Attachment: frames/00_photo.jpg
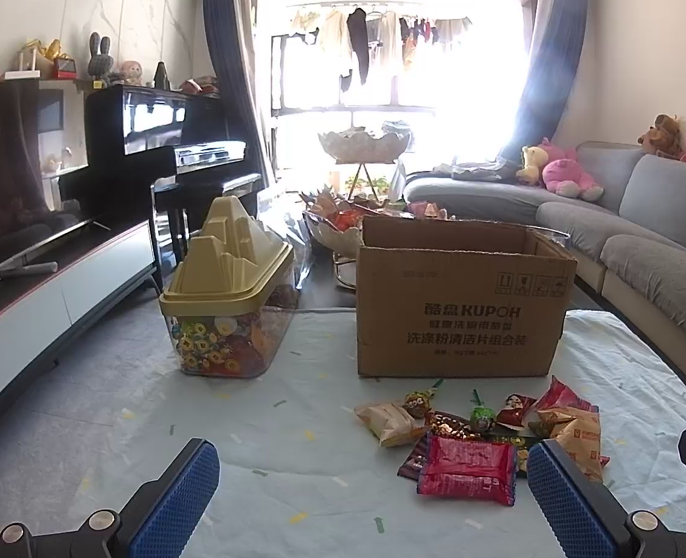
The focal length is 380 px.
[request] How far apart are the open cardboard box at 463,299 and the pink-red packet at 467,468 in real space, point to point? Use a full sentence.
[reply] The estimated distance from the pink-red packet at 467,468 to the open cardboard box at 463,299 is 6.6 inches.
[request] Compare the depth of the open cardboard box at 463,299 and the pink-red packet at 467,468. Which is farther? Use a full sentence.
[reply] Checking the open cardboard box at 463,299 against the pink-red packet at 467,468, the farther from the camera turns out to be the open cardboard box.
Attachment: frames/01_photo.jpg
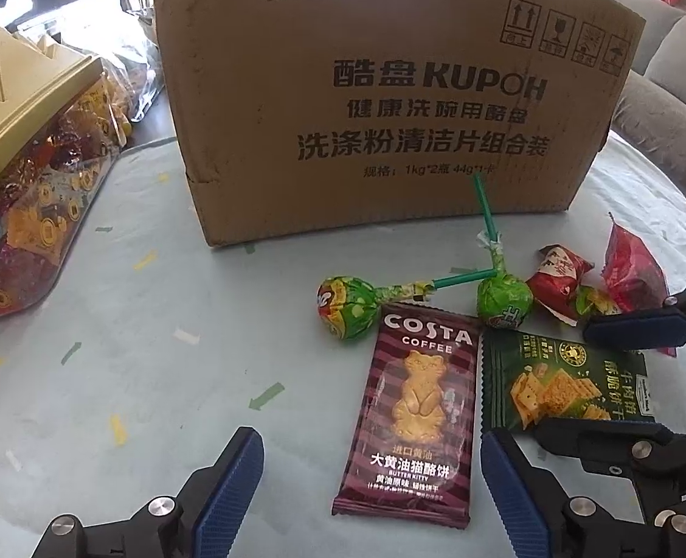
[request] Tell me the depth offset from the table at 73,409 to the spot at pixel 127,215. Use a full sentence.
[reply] In this image, the spot at pixel 127,215 is behind the table at 73,409 by roughly 3.6 inches.
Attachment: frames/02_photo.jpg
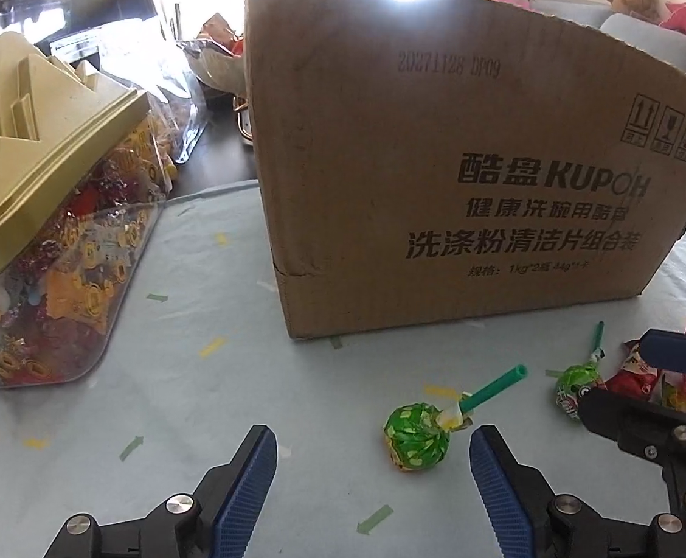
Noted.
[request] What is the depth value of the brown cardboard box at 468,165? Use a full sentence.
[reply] From the viewpoint of this photo, the brown cardboard box at 468,165 is 4.7 inches away.
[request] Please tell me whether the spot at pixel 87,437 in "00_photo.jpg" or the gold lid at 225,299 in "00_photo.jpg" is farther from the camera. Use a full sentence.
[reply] As for the spot at pixel 87,437 in "00_photo.jpg" and the gold lid at 225,299 in "00_photo.jpg", the farther away is the spot at pixel 87,437 in "00_photo.jpg".
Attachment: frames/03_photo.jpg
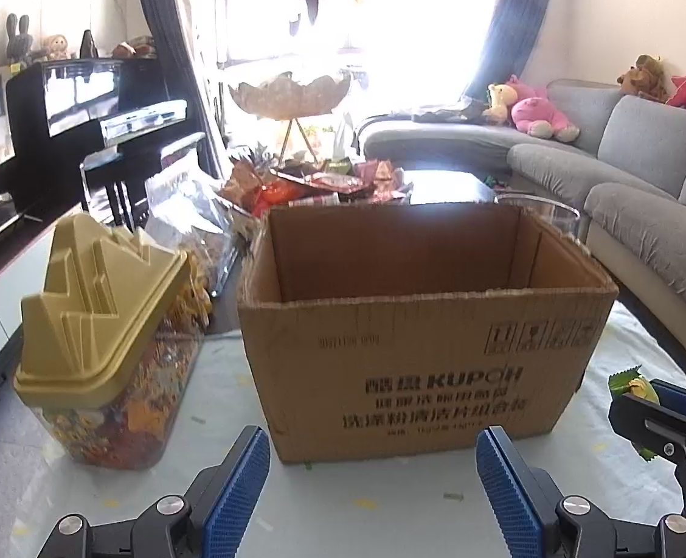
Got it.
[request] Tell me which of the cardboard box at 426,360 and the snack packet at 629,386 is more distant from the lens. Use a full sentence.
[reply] When the cardboard box at 426,360 and the snack packet at 629,386 are compared by camera distance, the farther is the cardboard box.
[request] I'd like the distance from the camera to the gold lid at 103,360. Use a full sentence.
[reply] The distance between the lens and the gold lid at 103,360 is 8.8 inches.
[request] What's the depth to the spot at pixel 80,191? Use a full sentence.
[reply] The camera is separated from the spot at pixel 80,191 by 51.4 inches.
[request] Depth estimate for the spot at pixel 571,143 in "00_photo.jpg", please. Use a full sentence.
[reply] In camera coordinates, the spot at pixel 571,143 in "00_photo.jpg" has a depth of 99.1 inches.
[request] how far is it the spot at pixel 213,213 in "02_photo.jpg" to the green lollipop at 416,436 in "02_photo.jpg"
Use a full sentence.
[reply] distance from the spot at pixel 213,213 in "02_photo.jpg" to the green lollipop at 416,436 in "02_photo.jpg" is roughly 8.8 inches
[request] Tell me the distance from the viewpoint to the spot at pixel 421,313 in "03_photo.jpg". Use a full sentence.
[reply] Judging by eye, the spot at pixel 421,313 in "03_photo.jpg" is 7.4 inches from the camera.
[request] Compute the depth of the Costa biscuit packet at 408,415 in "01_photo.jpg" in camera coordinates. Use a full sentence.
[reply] Judging by eye, the Costa biscuit packet at 408,415 in "01_photo.jpg" is 4.9 inches from the camera.
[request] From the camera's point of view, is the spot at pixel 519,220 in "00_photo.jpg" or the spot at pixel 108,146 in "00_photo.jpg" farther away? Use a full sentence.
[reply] Between the spot at pixel 519,220 in "00_photo.jpg" and the spot at pixel 108,146 in "00_photo.jpg", the one that lies farther from the camera is the spot at pixel 519,220 in "00_photo.jpg".
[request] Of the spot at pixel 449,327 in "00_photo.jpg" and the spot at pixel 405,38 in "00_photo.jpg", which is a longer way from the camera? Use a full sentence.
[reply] Of the spot at pixel 449,327 in "00_photo.jpg" and the spot at pixel 405,38 in "00_photo.jpg", the more distant from the viewpoint is the spot at pixel 405,38 in "00_photo.jpg".
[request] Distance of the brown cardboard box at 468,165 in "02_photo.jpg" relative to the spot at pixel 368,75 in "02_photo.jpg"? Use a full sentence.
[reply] The actual distance between the spot at pixel 368,75 in "02_photo.jpg" and the brown cardboard box at 468,165 in "02_photo.jpg" is close to 1.9 inches.
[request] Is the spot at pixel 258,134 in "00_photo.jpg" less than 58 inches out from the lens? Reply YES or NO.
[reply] NO
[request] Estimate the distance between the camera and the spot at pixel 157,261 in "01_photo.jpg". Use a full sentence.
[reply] Seen from the camera, the spot at pixel 157,261 in "01_photo.jpg" lies at a depth of 7.5 inches.
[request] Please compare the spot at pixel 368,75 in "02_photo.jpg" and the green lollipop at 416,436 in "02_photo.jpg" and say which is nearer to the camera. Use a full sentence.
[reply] In the depth comparison of the spot at pixel 368,75 in "02_photo.jpg" and the green lollipop at 416,436 in "02_photo.jpg", the closer one is the spot at pixel 368,75 in "02_photo.jpg".
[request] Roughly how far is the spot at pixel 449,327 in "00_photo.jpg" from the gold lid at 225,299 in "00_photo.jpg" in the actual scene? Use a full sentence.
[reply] distance from the spot at pixel 449,327 in "00_photo.jpg" to the gold lid at 225,299 in "00_photo.jpg" is roughly 9.2 inches
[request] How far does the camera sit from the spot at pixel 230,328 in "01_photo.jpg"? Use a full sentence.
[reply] The camera is separated from the spot at pixel 230,328 in "01_photo.jpg" by 6.3 inches.
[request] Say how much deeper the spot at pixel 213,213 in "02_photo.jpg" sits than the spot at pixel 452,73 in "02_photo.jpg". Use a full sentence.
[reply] With the spot at pixel 452,73 in "02_photo.jpg" set to zero depth, the spot at pixel 213,213 in "02_photo.jpg" sits at 6.9 inches.
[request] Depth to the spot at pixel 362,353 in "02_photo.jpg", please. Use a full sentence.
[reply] The range from the camera to the spot at pixel 362,353 in "02_photo.jpg" is 6.8 inches.
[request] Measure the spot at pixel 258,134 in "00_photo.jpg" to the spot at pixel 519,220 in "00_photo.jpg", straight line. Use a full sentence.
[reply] Between the spot at pixel 258,134 in "00_photo.jpg" and the spot at pixel 519,220 in "00_photo.jpg", the distance is 75.5 inches.
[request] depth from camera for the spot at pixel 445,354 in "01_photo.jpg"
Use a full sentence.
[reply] The spot at pixel 445,354 in "01_photo.jpg" has a depth from the camera of 5.6 inches.
